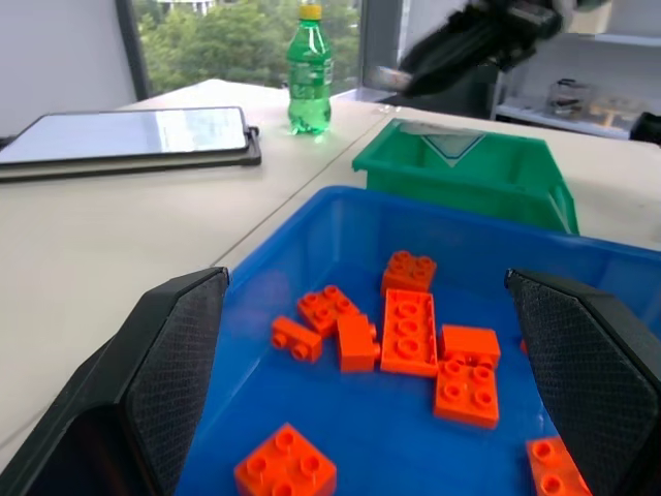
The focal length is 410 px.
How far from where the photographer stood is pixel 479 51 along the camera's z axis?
274 millimetres

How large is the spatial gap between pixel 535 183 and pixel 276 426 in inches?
12.51

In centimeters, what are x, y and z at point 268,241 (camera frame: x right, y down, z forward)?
(-3.6, -0.6, 23.9)

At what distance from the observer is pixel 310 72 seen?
537 millimetres

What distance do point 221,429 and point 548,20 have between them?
30.3cm

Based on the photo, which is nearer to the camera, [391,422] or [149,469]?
[149,469]

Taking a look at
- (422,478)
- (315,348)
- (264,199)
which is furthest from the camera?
(264,199)

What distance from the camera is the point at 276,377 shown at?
22.5 centimetres

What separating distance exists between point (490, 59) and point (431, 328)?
0.193 meters

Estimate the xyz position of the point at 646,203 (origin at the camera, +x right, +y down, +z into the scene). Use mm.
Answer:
(346, -53, 440)

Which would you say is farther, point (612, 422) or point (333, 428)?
point (333, 428)

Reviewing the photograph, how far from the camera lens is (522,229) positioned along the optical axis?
0.258 m

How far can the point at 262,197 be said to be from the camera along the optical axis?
417mm

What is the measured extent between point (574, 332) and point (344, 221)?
0.237m

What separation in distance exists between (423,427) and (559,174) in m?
0.279

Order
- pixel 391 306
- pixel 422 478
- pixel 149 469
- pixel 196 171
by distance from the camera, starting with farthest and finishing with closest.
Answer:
pixel 196 171 → pixel 391 306 → pixel 422 478 → pixel 149 469

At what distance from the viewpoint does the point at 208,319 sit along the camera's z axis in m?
0.086

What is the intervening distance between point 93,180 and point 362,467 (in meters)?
0.412

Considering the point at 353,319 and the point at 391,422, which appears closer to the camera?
the point at 391,422

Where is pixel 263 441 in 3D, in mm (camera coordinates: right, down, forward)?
(-32, 91, 194)

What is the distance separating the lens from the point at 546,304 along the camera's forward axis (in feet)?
0.277

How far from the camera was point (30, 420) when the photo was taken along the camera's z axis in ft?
0.681

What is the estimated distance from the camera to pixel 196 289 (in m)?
0.081
